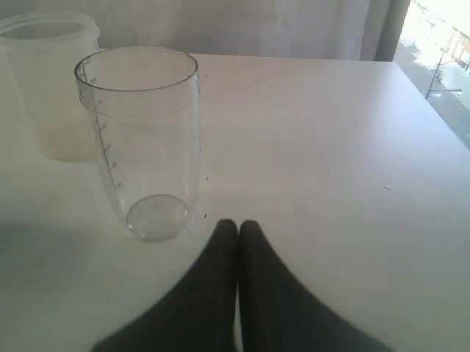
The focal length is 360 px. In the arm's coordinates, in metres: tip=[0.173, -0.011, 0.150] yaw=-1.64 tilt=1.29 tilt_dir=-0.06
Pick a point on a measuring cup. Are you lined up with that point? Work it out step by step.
Measuring cup: at (144, 139)
Where the gripper would land, going straight down: below the picture
Gap right in the picture ≈ -0.066 m
Gap up in the picture ≈ 0.143 m
Picture right, in the arm's axes = (cos(yaw), sin(yaw)) = (cos(-1.64), sin(-1.64)) = (-0.069, -0.998)
Picture up, in the arm's axes = (-sin(yaw), cos(yaw)) = (0.998, -0.069)
Move = gap right × picture right + gap up × picture up = -0.066 × (-0.069, -0.998) + 0.143 × (0.998, -0.069) = (0.147, 0.056) m
Goal = tip + move = (0.173, -0.011) + (0.147, 0.056) = (0.320, 0.045) m
Distance to move = √(0.147² + 0.056²) = 0.157 m
Lined up (within 0.02 m)? 0.157 ≥ 0.02, so no
